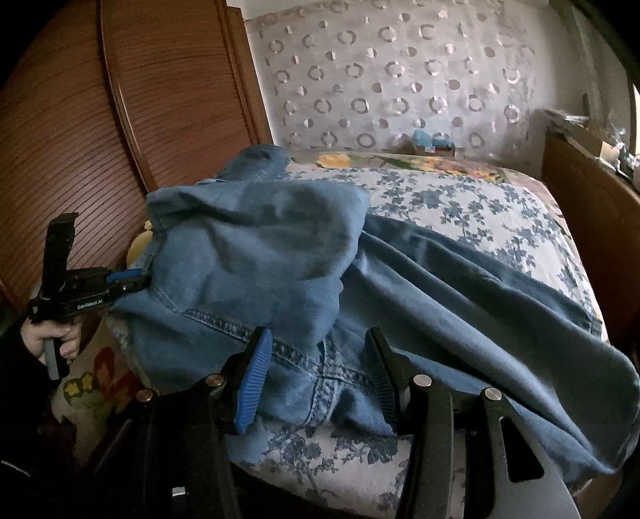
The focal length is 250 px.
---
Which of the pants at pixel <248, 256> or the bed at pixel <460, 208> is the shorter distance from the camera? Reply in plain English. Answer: Pretty sure it's the pants.
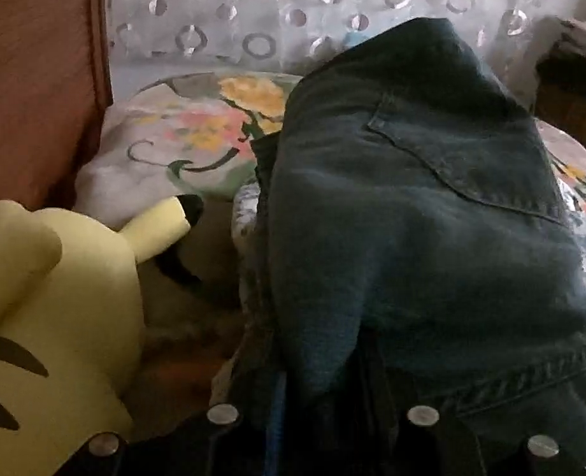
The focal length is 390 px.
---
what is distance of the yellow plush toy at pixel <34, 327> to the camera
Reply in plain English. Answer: 10.8 inches from the camera.
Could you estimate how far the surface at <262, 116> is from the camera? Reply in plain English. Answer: Approximately 34.5 inches.
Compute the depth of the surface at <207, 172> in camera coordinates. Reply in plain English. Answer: The camera is 25.9 inches from the surface at <207, 172>.
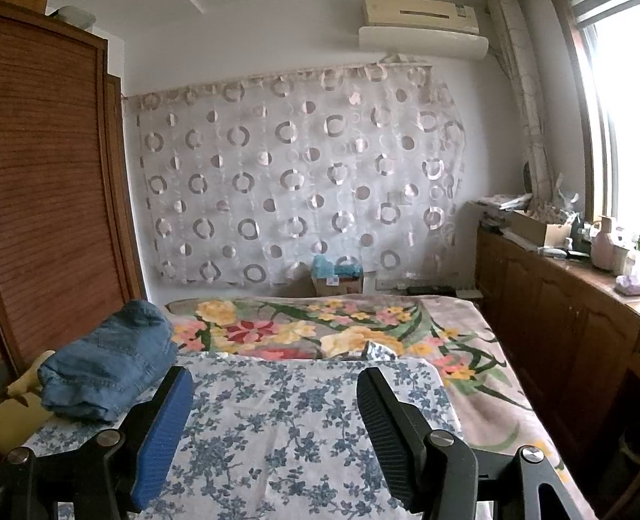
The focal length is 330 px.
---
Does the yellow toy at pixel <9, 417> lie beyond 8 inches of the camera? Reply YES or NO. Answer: YES
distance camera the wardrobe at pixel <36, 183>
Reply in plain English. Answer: Around 30.8 inches.
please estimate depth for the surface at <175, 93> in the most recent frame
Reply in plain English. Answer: Its depth is about 77.9 inches.
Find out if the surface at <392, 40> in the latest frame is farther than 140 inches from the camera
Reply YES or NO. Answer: NO
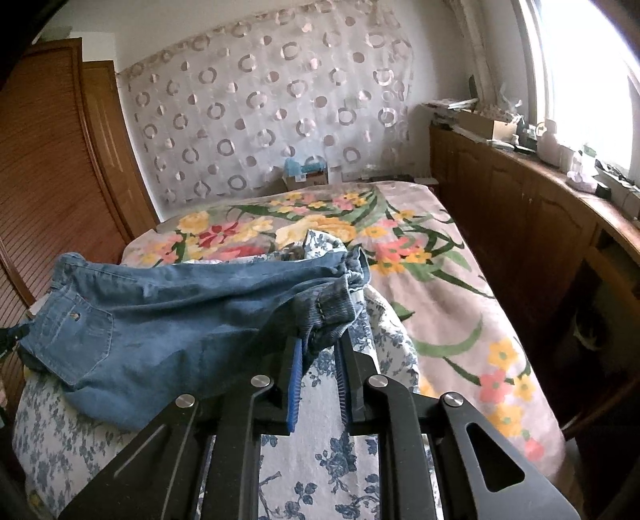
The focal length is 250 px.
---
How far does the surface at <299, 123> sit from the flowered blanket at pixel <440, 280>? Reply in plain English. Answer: About 60.6 inches.
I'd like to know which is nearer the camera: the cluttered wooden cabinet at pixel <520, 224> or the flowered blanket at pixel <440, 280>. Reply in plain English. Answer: The flowered blanket, I think.
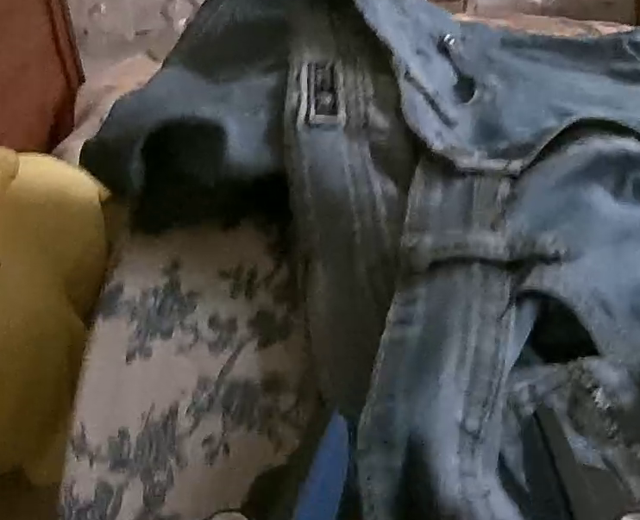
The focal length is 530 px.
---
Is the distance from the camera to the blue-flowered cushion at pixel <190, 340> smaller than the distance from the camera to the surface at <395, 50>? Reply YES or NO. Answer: YES
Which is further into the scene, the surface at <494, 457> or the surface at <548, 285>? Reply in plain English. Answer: The surface at <548, 285> is the more distant one.
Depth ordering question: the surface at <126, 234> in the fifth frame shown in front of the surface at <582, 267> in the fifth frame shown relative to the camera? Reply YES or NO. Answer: NO
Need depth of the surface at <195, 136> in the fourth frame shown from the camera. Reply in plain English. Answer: Its depth is about 62.1 inches.
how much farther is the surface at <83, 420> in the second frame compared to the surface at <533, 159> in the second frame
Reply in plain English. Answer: Roughly 3.5 inches.
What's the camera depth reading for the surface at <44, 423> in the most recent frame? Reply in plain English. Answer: Estimated at 15.4 inches.
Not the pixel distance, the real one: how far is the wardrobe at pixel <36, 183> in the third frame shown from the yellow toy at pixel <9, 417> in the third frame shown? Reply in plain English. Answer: Around 30.2 inches, point to point.
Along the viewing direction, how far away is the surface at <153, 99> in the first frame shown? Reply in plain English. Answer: It's 24.9 inches away.
